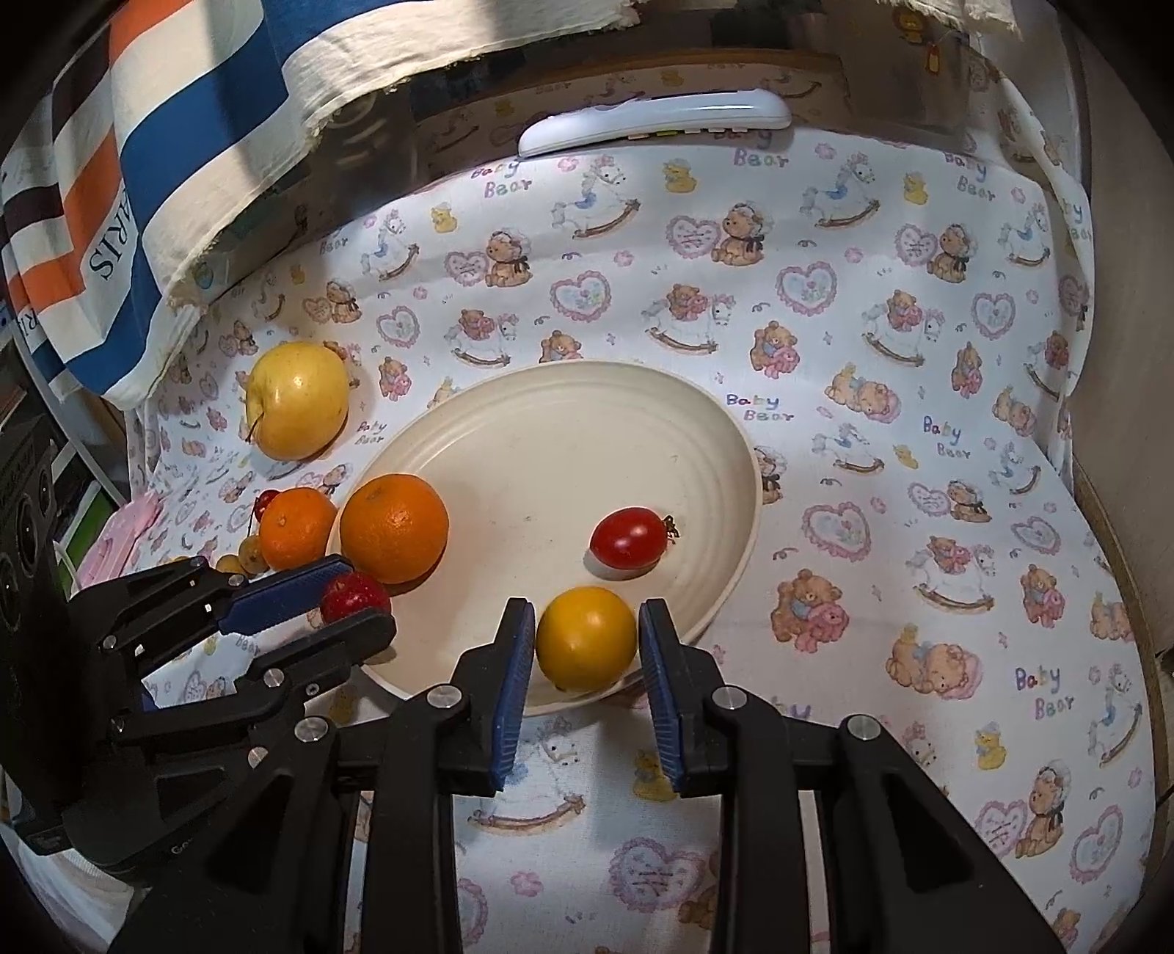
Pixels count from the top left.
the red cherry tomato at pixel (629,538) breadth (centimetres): 2.9
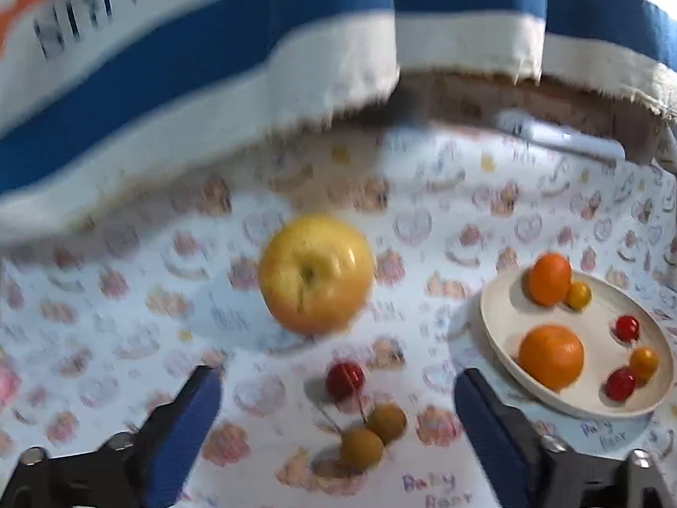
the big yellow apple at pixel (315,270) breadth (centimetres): 8.2
